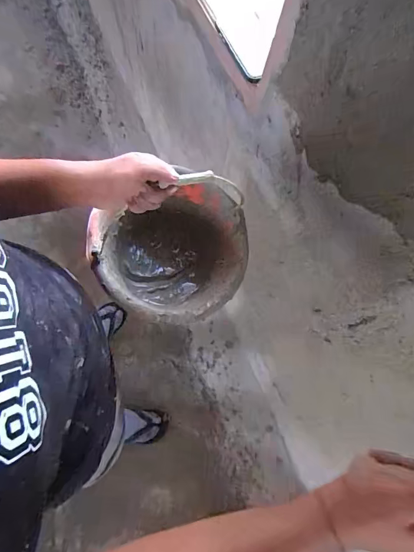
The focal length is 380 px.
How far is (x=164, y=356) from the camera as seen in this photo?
1440mm

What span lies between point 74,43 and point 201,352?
4.755 feet

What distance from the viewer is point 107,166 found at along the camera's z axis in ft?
1.418

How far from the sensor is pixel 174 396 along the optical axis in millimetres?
1420

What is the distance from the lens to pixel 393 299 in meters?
0.493

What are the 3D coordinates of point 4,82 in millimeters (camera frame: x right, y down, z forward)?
(-936, -897, 1601)

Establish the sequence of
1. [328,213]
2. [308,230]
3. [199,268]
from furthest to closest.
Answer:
[199,268] > [308,230] > [328,213]

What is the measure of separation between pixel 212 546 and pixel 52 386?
8.18 inches

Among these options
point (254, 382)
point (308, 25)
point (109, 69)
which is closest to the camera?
point (308, 25)

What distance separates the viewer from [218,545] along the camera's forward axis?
0.371 m

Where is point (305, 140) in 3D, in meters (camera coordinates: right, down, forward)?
(0.138, -0.192, 0.530)

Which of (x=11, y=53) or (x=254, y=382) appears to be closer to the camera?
(x=254, y=382)

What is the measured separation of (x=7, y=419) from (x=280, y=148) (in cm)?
51.7

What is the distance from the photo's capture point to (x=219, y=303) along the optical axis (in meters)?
0.645

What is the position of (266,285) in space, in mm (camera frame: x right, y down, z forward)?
(133, 18, 878)

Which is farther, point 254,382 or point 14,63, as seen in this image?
point 14,63

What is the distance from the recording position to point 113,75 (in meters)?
1.528

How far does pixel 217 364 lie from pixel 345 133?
3.509 ft

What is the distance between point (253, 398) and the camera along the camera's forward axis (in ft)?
4.503

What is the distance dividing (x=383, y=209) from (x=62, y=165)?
379mm

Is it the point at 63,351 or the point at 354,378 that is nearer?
the point at 63,351

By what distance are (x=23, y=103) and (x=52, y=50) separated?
0.271m

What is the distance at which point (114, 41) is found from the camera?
4.930ft
